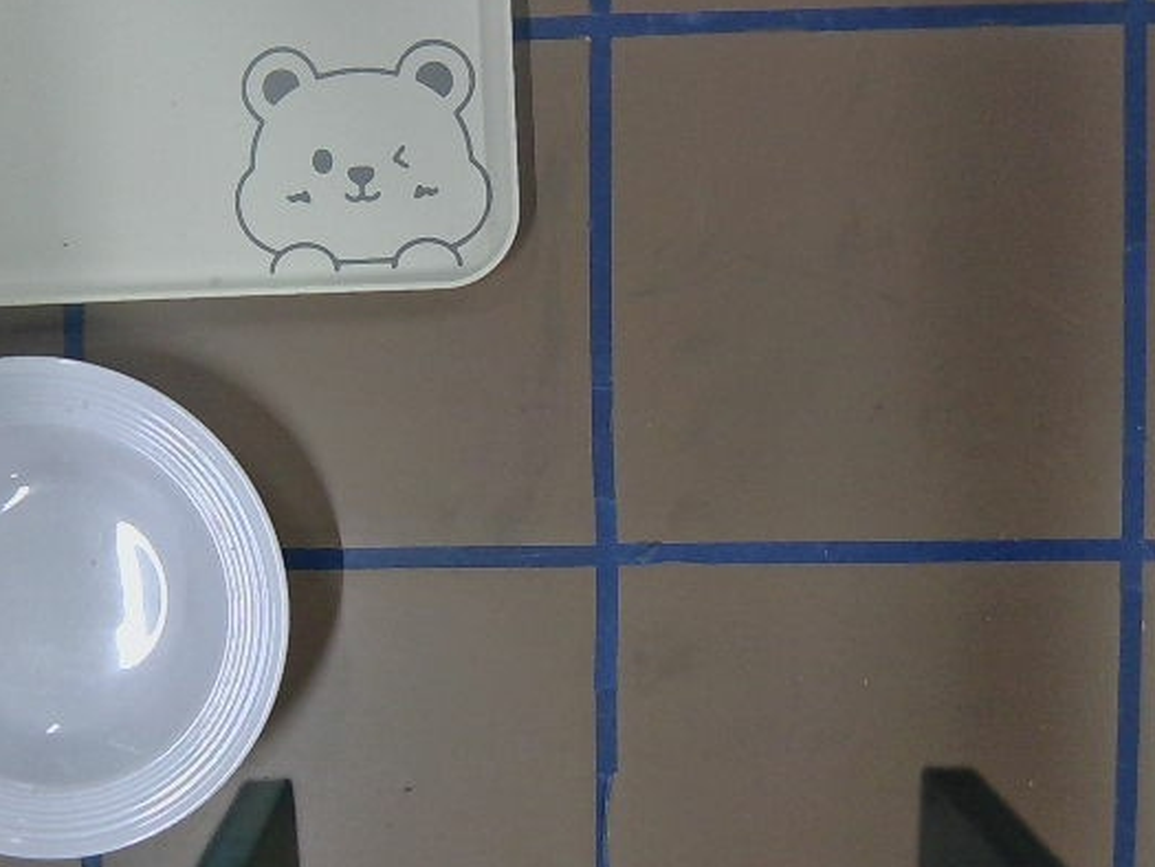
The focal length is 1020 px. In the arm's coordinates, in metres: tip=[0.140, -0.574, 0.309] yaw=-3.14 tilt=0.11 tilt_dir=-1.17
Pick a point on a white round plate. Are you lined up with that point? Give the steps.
White round plate: pixel (53, 579)
Where the gripper would land: (585, 560)
Offset right in the picture ≈ -0.246 m
Offset up in the picture ≈ -0.007 m
Picture right, in the arm's axes = (cos(yaw), sin(yaw)) = (cos(-3.14), sin(-3.14)) = (-1.000, -0.002)
Picture up, in the arm's axes = (-sin(yaw), cos(yaw)) = (0.002, -1.000)
Move = offset right × picture right + offset up × picture up = -0.246 × (-1.000, -0.002) + (-0.007) × (0.002, -1.000) = (0.246, 0.007) m
New position = tip + move = (0.140, -0.574) + (0.246, 0.007) = (0.386, -0.567) m
Length of the move = √(0.246² + 0.007²) = 0.246 m
Lined up (within 0.02 m)? 0.246 ≥ 0.02, so no
